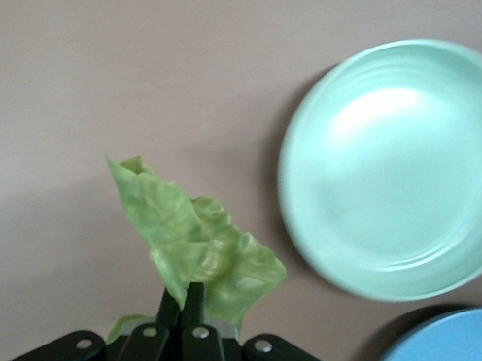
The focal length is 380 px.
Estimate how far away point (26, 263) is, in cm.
28.6
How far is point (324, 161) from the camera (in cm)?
28.5
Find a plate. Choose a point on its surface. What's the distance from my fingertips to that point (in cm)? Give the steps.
Where the fingertips would meet: at (184, 315), depth ≈ 16.4 cm
Plate: at (397, 159), depth ≈ 29.2 cm
Forward = object depth - fingertip depth = 29.2 - 16.4 = 12.8 cm
Right of the fingertips ≈ 15.8 cm
Down from the fingertips ≈ -7.3 cm
Total distance = √(forward² + right² + down²) = √(12.8² + 15.8² + (-7.3)²) = 21.6 cm
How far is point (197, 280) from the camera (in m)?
0.15
